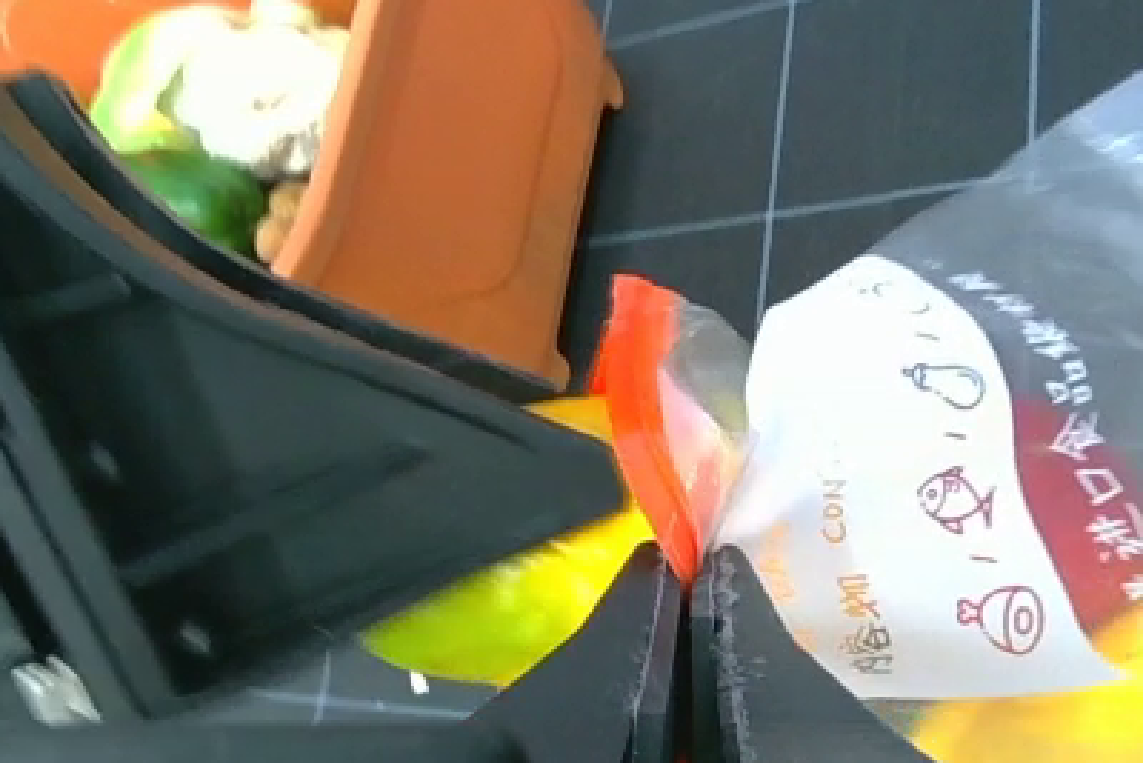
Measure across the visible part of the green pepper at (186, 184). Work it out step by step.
Actual size ≈ 5.8 cm
Edges: (133, 158), (256, 219)
Size in the image = sqrt((256 - 133)^2 + (219 - 158)^2) = 137 px
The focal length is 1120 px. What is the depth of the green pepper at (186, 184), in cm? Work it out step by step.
Distance = focal length * actual size / size in the image = 1120 * 5.8 / 137 = 47.4 cm
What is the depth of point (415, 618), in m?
0.20
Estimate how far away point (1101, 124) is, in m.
0.41
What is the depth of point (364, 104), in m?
0.36
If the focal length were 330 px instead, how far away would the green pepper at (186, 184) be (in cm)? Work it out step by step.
Distance = focal length * actual size / size in the image = 330 * 5.8 / 137 = 14.0 cm
